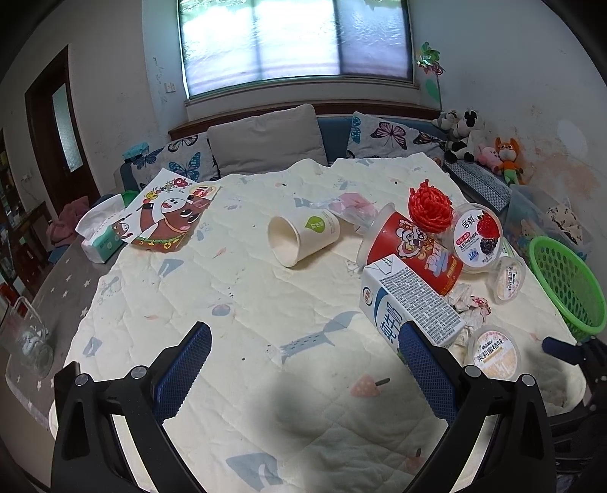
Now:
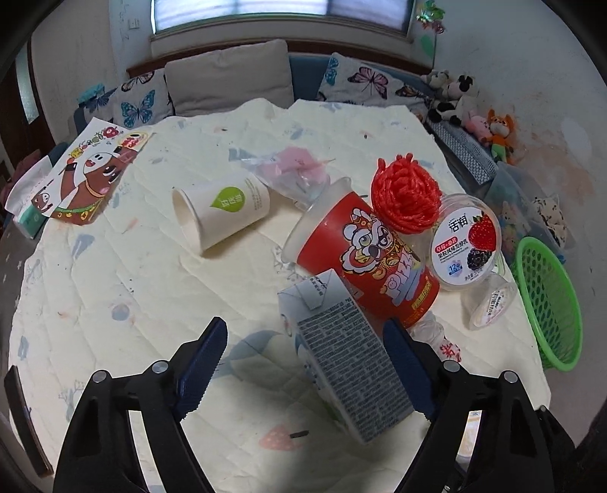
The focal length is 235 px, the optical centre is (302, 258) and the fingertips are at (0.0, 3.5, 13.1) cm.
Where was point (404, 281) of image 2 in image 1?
[438, 259]
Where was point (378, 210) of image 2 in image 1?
[414, 219]
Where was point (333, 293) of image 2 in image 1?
[397, 266]
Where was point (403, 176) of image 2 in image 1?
[425, 192]
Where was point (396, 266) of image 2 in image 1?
[432, 250]
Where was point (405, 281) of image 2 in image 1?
[439, 259]
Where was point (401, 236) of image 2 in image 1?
[431, 234]
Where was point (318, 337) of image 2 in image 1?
[393, 287]
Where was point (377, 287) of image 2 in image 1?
[422, 265]
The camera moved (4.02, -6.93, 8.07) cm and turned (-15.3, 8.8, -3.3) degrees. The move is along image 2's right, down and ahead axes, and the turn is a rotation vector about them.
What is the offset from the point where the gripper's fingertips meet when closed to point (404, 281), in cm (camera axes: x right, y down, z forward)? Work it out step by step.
Same point in image 1: (438, 259)
Lens distortion: noticeable, but triangulation still works here
Without the rotation = (438, 259) rotated by (15.3, -8.8, 3.3) degrees = (398, 204)
Disparity in y = 204 - 281 = -77 px
Pixels from centre = 204 - 258 = -54 px
Depth = (focal length * move down - pixels from centre * move ahead) / disparity = (235 * (-6.93) - (-54) * 8.07) / (-77) = (-1628.55 - (-435.78)) / (-77) = -1192.77 / (-77) = 15.5 cm
Right of the camera: about 7.2 cm
Down from the camera: about 1.7 cm
From the fingertips = (right, down, depth) - fingertips = (7.2, 1.7, 15.5) - (0.0, 3.5, 13.1) = (7.2, -1.8, 2.4) cm
Between the fingers? no
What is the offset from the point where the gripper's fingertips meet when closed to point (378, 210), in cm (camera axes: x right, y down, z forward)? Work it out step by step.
Same point in image 1: (414, 219)
Lens distortion: small
Without the rotation = (414, 219) rotated by (15.3, -8.8, 3.3) degrees = (383, 160)
Disparity in y = 160 - 210 = -50 px
Pixels from centre = 160 - 258 = -98 px
Depth = (focal length * move down - pixels from centre * move ahead) / disparity = (235 * (-6.93) - (-98) * 8.07) / (-50) = (-1628.55 - (-790.86)) / (-50) = -837.69 / (-50) = 16.8 cm
Right of the camera: about 5.7 cm
Down from the camera: about -3.6 cm
From the fingertips = (right, down, depth) - fingertips = (5.7, -3.6, 16.8) - (0.0, 3.5, 13.1) = (5.7, -7.1, 3.7) cm
Between the fingers? no
